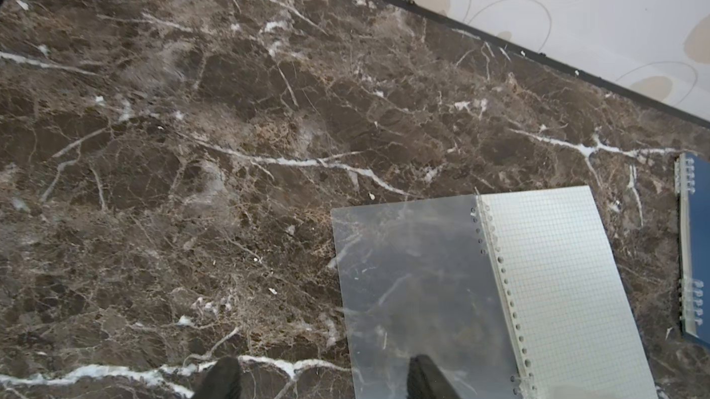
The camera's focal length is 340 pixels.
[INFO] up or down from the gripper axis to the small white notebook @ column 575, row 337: down
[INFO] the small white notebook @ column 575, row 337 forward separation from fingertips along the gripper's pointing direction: 6.6 inches
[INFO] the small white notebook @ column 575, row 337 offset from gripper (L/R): right by 9.6 inches
